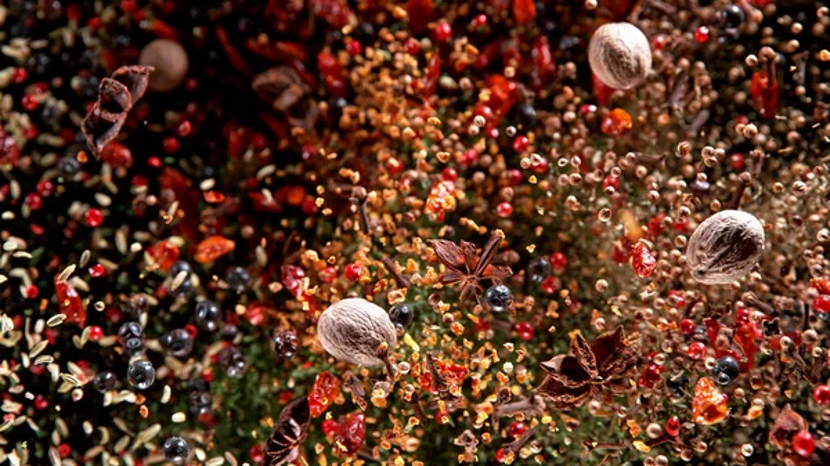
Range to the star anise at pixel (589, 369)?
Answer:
around 0.386 metres
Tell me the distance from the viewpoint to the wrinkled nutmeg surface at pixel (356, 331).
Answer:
around 0.383 metres
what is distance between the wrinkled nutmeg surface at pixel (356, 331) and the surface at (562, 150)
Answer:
around 0.083 metres
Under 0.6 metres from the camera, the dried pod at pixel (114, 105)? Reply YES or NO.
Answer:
YES
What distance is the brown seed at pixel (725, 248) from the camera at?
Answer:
around 0.379 metres
